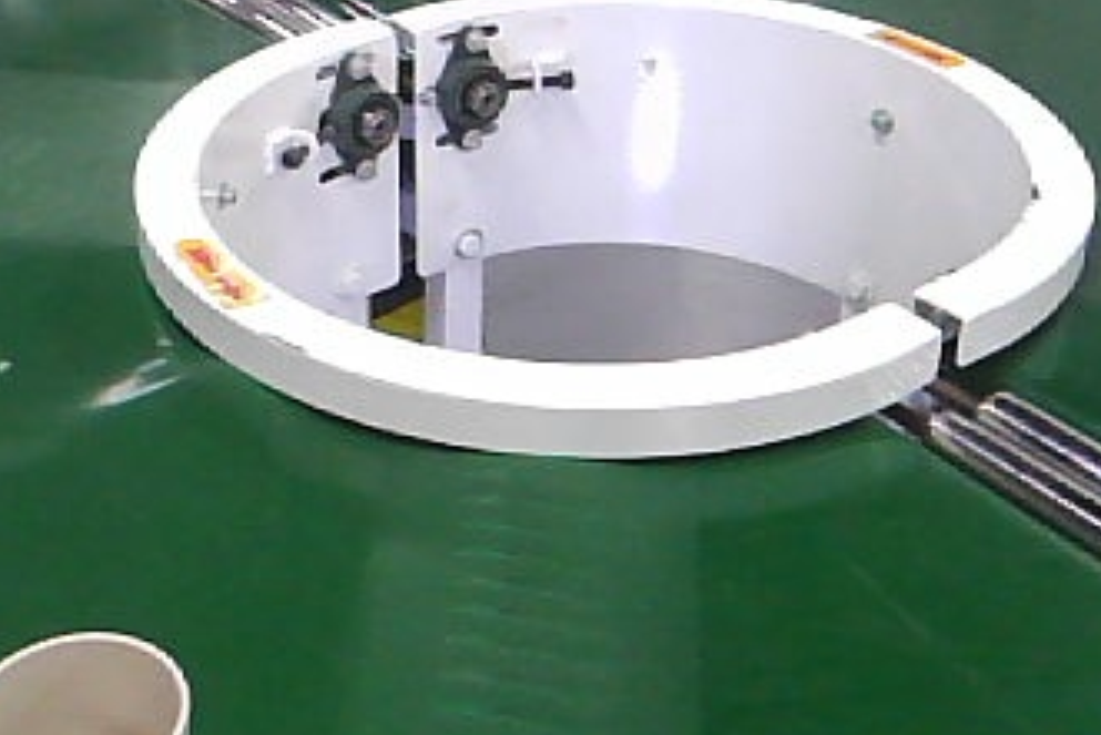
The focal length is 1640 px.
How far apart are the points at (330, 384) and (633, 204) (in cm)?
59.4
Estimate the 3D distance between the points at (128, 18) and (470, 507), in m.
0.74
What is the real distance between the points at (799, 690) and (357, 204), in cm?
67.8
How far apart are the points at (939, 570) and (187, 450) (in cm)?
38.5
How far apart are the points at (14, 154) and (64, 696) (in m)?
0.64
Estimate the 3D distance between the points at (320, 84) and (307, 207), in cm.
10.1
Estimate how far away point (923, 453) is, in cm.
88.1
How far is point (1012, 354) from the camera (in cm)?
95.2
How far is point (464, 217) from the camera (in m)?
1.40
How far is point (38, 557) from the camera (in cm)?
80.2
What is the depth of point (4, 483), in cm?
85.3
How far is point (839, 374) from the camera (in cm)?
86.6
